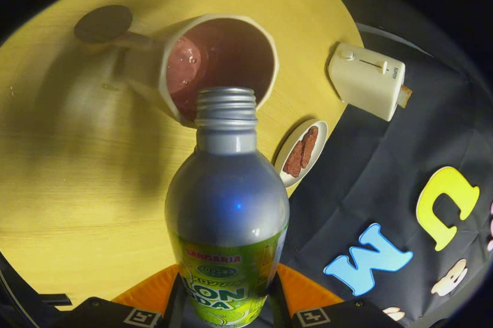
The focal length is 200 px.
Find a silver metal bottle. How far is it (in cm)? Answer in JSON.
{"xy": [227, 204], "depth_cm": 7.5}
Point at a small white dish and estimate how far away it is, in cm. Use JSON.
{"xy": [290, 180], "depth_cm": 51.6}
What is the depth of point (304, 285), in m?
0.103
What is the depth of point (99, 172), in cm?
18.8
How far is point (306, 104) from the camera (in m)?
0.380
